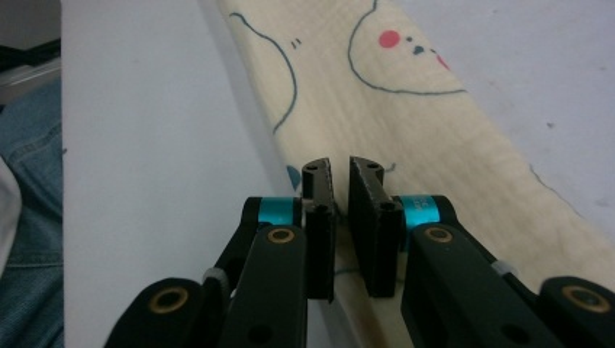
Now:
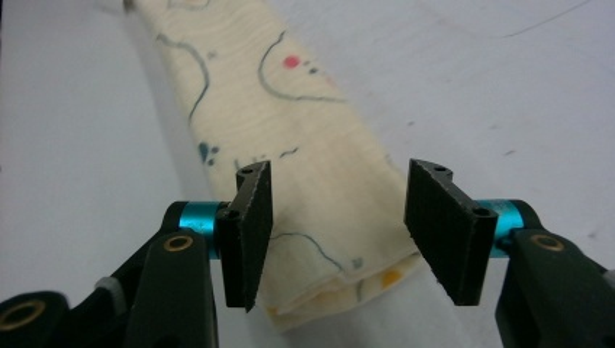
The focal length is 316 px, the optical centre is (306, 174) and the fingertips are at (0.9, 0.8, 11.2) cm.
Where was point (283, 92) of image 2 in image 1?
[379, 81]
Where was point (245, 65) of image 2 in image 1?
[330, 46]
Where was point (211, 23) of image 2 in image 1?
out of view
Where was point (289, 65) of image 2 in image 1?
[385, 44]
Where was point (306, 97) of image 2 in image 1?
[409, 88]
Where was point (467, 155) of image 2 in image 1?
out of view
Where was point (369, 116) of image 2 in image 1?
[492, 112]
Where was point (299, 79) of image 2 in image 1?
[399, 62]
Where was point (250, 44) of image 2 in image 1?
[336, 15]
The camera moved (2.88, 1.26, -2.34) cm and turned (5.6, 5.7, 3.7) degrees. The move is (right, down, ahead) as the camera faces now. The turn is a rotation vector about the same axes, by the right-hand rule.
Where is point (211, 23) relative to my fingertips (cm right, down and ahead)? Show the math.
Match in image 1: out of view, so can't triangulate
Depth by eye ≈ 19.0 cm
Right of the camera = (x − centre x) × depth / focal length = (211 − 306) × 19.0 / 316 = -5.7 cm
Down from the camera = (y − centre y) × depth / focal length = (23 − 174) × 19.0 / 316 = -9.1 cm
Offset = (right, down, depth) − fingertips = (-5.7, -9.1, 19.0) − (0.9, 0.8, 11.2) = (-6.6, -9.9, 7.8) cm
Between the fingers? no
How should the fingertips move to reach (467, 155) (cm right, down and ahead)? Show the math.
Match in image 1: out of view, so can't triangulate
Depth by eye ≈ 14.1 cm
Right of the camera = (x − centre x) × depth / focal length = (467 − 306) × 14.1 / 316 = 7.2 cm
Down from the camera = (y − centre y) × depth / focal length = (155 − 174) × 14.1 / 316 = -0.8 cm
Offset = (right, down, depth) − fingertips = (7.2, -0.8, 14.1) − (0.9, 0.8, 11.2) = (6.3, -1.6, 2.9) cm
Between the fingers? no
